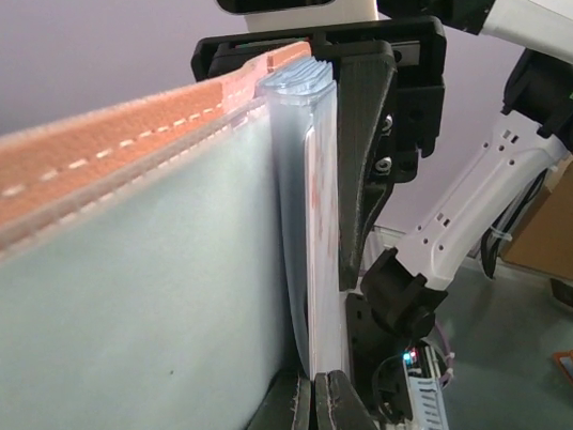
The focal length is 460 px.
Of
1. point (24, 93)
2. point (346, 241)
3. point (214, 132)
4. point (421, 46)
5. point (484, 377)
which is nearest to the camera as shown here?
point (214, 132)

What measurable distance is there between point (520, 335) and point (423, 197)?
0.279m

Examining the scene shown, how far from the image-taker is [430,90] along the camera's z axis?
189 millimetres

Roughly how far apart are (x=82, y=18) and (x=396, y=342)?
63.2cm

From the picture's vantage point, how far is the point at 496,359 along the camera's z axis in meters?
0.647

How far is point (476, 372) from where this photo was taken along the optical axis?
0.614m

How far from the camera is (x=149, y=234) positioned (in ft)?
0.200

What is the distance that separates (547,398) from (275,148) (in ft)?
2.263

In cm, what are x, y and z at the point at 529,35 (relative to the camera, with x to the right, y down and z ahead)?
(18.1, -13.3, 33.8)

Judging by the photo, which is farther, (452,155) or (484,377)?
(452,155)

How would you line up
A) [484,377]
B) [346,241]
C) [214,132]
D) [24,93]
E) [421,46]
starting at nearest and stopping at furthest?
[214,132], [346,241], [421,46], [484,377], [24,93]

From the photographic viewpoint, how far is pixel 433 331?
0.662 meters

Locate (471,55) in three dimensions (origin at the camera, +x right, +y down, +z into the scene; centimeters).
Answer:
(27.9, -24.0, 68.8)

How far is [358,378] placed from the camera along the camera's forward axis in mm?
539

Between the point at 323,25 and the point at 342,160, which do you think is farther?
the point at 323,25

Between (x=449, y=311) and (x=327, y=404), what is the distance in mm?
692

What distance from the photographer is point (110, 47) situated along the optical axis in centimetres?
71.4

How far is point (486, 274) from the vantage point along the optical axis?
0.826 meters

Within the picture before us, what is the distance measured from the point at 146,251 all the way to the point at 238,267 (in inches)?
0.82

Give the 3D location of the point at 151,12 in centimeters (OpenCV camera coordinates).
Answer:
(-19.6, -29.4, 68.6)

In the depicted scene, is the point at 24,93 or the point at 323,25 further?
the point at 24,93

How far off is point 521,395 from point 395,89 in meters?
0.590

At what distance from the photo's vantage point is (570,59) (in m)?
0.370
